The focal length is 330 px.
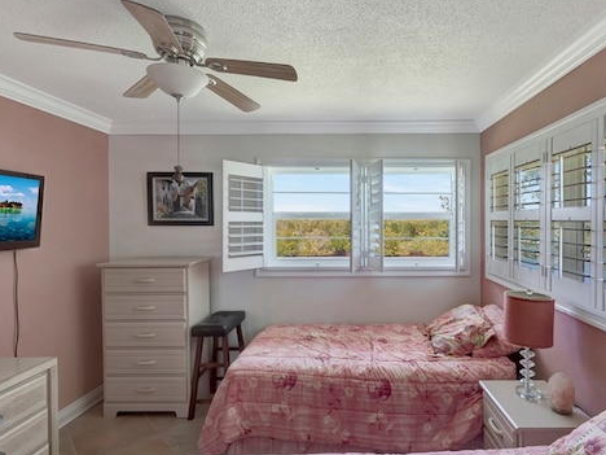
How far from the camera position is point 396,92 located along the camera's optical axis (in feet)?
7.73

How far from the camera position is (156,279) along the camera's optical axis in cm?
287

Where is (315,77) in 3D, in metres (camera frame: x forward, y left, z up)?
(2.17, -0.10, 0.98)

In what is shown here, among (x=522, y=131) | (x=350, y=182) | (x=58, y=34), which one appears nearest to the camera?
(x=58, y=34)

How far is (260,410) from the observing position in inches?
84.2

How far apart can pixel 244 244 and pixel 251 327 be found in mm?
832

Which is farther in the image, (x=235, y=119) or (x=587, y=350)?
(x=235, y=119)

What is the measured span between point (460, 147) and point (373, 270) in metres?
1.46

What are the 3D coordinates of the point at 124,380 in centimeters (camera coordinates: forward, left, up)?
(291, 142, -125)

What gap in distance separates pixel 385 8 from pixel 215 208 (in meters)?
2.41

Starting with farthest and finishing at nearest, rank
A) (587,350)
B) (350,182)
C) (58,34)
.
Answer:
(350,182), (58,34), (587,350)

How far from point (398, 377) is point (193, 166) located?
2.64 meters

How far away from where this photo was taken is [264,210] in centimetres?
335

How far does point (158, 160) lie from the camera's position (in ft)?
11.3

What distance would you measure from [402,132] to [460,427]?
2.43m

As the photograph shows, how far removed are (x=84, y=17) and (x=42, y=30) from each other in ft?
1.03

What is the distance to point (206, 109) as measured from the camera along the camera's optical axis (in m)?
2.95

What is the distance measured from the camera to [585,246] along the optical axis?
5.13ft

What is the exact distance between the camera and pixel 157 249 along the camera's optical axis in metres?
3.43

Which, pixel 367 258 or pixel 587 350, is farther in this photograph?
pixel 367 258

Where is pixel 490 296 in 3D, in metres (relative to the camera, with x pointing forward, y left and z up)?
(2.76, -1.69, -0.62)

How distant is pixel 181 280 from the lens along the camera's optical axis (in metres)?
2.84

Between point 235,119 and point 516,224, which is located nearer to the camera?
point 516,224
